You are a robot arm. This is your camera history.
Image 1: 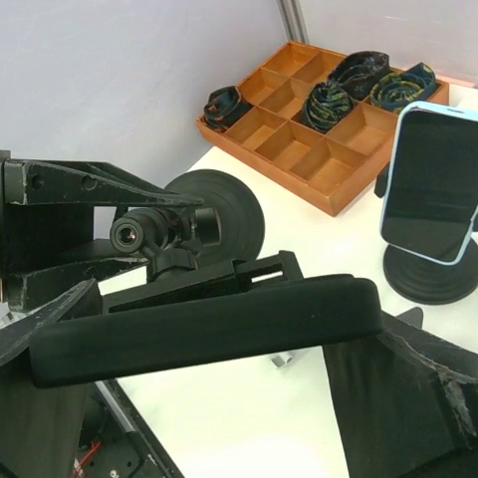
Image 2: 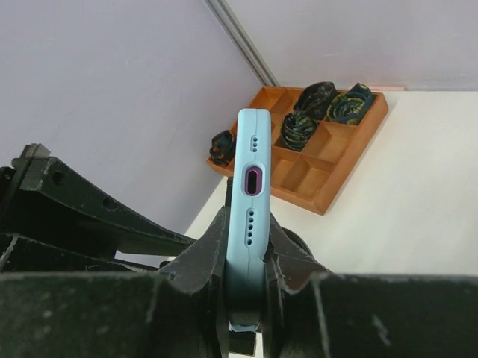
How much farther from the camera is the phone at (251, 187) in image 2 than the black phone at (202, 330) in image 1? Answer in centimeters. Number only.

2.0

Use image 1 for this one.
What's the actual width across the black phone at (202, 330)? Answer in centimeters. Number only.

1.2

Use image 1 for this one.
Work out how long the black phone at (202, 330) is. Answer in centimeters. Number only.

7.1

